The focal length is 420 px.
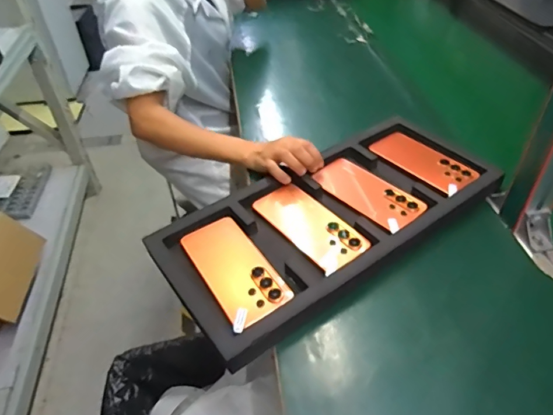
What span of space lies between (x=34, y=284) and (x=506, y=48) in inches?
96.34

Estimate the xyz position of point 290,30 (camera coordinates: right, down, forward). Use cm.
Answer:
(4.2, -51.0, 122.7)

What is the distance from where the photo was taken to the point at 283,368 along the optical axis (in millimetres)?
455

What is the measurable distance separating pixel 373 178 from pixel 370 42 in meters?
0.588

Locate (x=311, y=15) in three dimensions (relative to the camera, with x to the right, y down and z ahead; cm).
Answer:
(10.7, -56.8, 125.9)

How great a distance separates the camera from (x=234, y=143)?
698mm

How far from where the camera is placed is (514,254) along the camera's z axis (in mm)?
541

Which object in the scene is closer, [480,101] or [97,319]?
[97,319]

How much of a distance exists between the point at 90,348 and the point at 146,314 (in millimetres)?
188

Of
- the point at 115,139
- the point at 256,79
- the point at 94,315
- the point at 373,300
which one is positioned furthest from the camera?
the point at 115,139

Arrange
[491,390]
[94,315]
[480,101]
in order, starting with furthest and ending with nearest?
[480,101] > [94,315] > [491,390]

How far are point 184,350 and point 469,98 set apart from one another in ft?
8.403

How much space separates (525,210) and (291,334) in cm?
34.9

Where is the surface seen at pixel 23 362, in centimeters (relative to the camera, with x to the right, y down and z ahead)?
(-61.5, 37.9, 108.4)

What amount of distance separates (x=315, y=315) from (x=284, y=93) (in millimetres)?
650

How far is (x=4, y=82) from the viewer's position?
116.8 cm

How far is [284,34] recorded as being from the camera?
1.217m

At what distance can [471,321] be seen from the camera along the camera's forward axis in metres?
0.478

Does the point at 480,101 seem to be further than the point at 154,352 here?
Yes

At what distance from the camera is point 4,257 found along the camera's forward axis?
1.127 m

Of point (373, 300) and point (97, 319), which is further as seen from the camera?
point (97, 319)

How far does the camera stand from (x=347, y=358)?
45.4cm

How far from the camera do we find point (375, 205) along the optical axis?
23.76 inches
